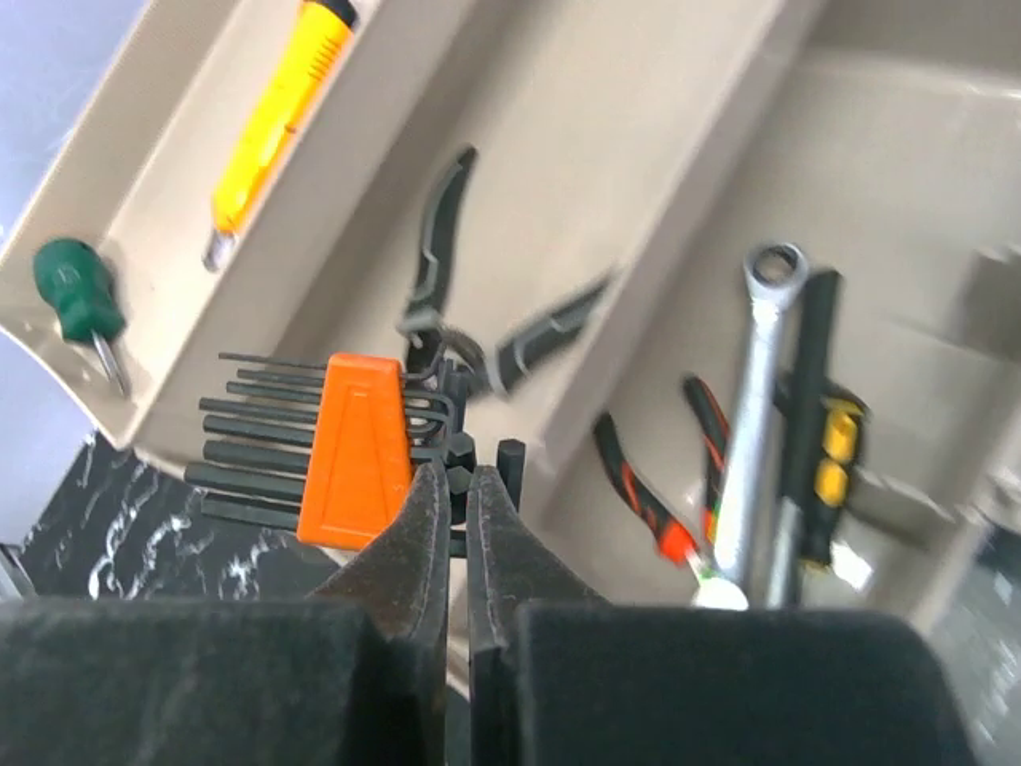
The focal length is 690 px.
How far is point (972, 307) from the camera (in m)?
0.304
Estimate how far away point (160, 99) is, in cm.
37.9
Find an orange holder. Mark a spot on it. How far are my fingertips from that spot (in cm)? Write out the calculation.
Where the fingertips would meet: pixel (461, 479), depth ≈ 14.9 cm
Orange holder: pixel (354, 452), depth ≈ 15.4 cm
Ahead = object depth − fingertip depth = 15.4 − 14.9 = 0.5 cm
Right of the fingertips ≈ -2.4 cm
Down from the fingertips ≈ -0.5 cm
Total distance = √(ahead² + right² + down²) = √(0.5² + (-2.4)² + (-0.5)²) = 2.5 cm
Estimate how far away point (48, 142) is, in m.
0.549
